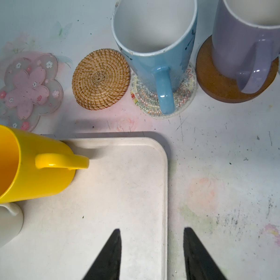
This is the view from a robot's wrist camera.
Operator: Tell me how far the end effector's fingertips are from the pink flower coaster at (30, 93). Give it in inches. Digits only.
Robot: 13.7
